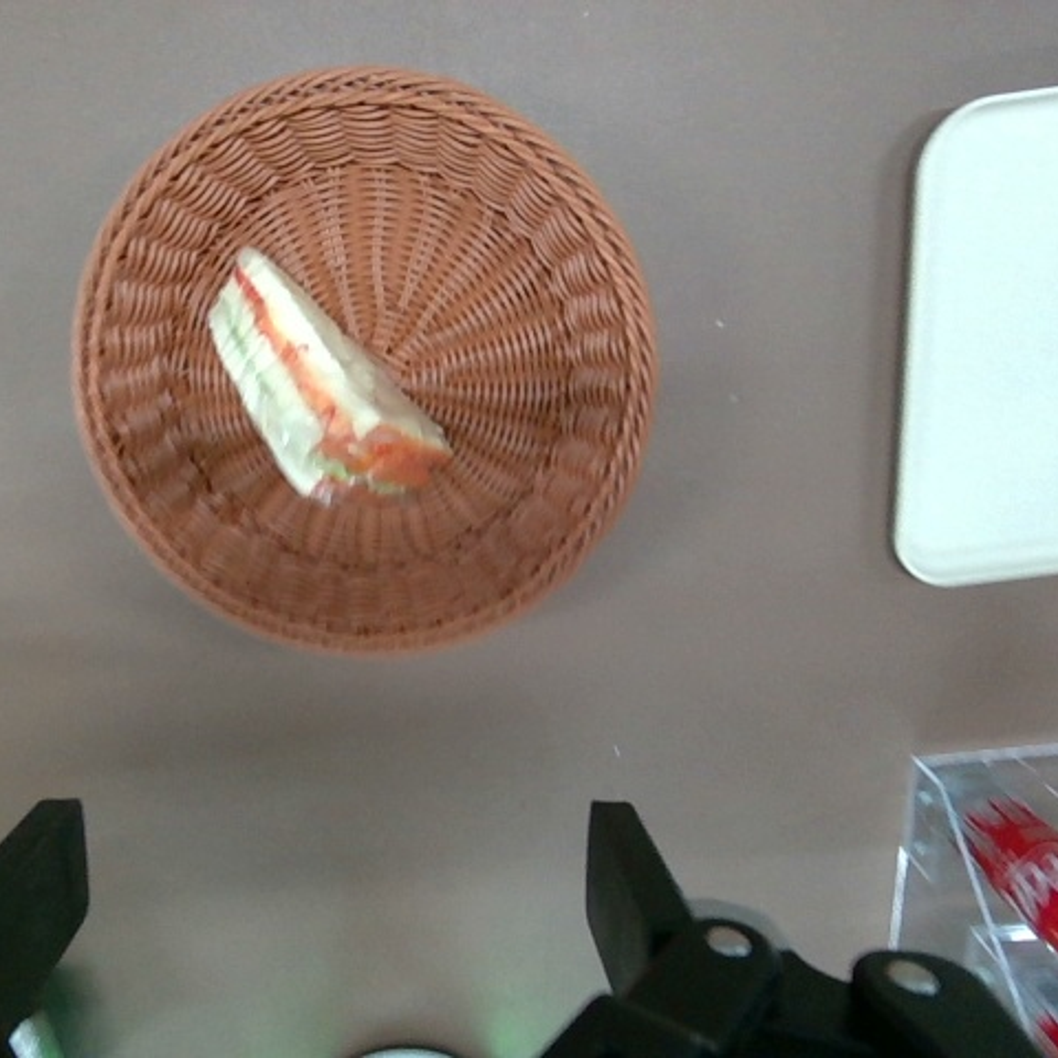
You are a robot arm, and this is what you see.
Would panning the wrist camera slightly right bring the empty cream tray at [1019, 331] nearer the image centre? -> Yes.
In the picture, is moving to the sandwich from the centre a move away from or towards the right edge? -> Away from.
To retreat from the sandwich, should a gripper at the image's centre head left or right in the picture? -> Right.
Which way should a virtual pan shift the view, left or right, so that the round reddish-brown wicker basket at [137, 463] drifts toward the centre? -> Left.
